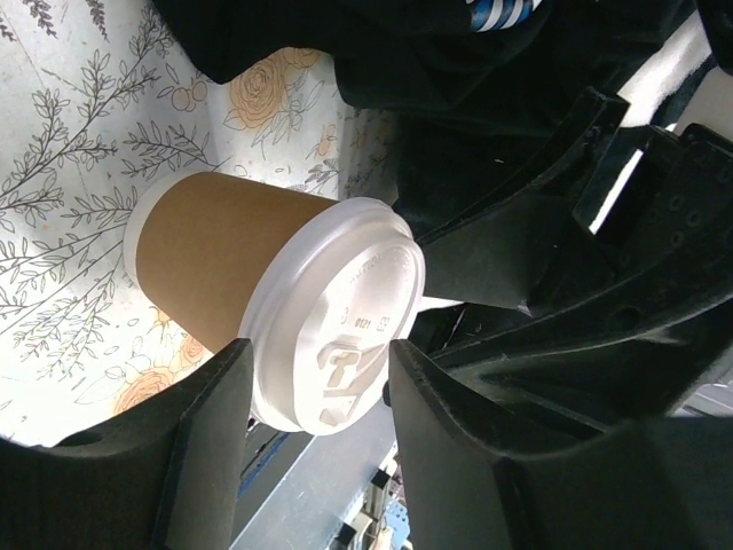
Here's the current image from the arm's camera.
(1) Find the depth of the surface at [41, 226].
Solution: roughly 164 millimetres
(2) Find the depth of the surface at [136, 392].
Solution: roughly 239 millimetres
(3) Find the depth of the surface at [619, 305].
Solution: roughly 146 millimetres
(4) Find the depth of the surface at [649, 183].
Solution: roughly 192 millimetres
